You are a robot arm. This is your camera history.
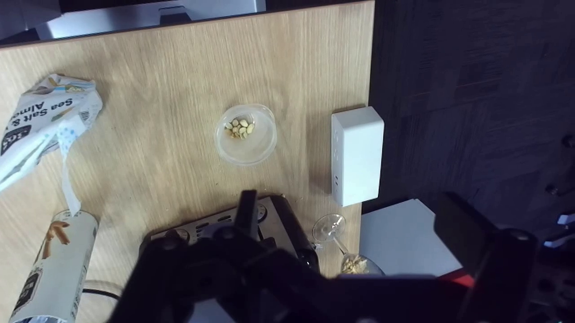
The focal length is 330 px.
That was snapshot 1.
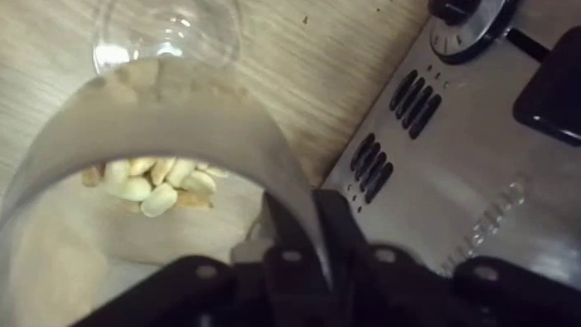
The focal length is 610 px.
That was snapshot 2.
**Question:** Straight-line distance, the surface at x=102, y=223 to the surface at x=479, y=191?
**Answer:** approx. 143 mm

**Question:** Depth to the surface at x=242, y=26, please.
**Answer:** approx. 335 mm

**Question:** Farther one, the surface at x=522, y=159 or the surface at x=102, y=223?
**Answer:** the surface at x=522, y=159

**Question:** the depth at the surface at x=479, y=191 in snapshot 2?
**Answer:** approx. 245 mm

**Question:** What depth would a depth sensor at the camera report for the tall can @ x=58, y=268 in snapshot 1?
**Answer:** approx. 434 mm

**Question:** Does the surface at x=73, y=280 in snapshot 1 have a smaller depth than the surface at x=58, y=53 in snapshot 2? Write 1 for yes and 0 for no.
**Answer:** 0

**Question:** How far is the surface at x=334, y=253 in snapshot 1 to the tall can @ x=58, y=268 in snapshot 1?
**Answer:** approx. 555 mm

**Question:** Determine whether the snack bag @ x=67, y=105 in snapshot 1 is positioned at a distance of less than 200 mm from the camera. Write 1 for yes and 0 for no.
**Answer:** 0

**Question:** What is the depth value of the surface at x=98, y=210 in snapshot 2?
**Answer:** approx. 184 mm

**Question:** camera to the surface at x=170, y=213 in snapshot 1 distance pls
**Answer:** approx. 594 mm

